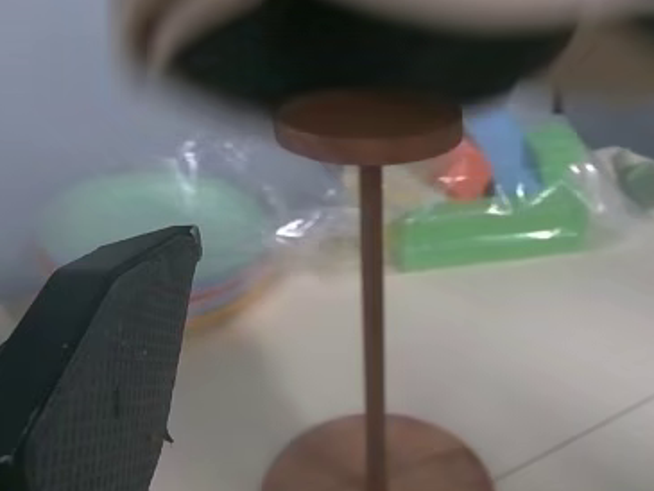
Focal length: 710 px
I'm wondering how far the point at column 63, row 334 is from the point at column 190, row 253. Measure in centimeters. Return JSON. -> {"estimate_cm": 3}
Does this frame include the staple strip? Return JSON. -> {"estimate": false}
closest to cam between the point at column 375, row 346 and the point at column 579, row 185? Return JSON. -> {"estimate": "point at column 375, row 346"}
